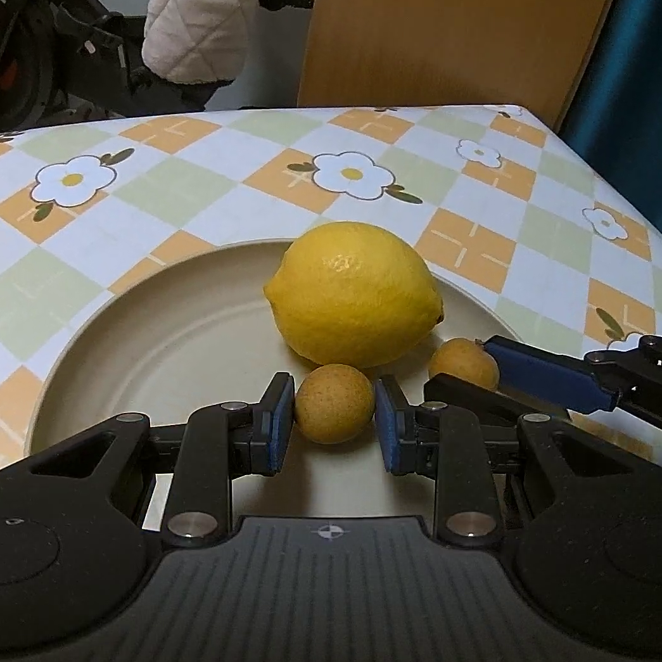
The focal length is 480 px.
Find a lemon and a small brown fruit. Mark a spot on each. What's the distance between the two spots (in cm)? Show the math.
Lemon: at (351, 294), depth ≈ 16.1 cm
Small brown fruit: at (334, 403), depth ≈ 14.3 cm
Gap in the image plane ≈ 3.3 cm
Depth gap = 16.1 − 14.3 = 1.8 cm
Straight-line distance = √(gap in the image plane² + depth gap²) = √(3.3² + 1.8²) = 3.8 cm
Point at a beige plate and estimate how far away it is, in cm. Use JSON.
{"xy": [192, 337], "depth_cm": 18.5}
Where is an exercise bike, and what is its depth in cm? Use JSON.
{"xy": [20, 37], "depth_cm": 78.1}
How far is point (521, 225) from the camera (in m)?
0.299
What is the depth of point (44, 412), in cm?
13.2
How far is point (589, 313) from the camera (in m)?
0.248
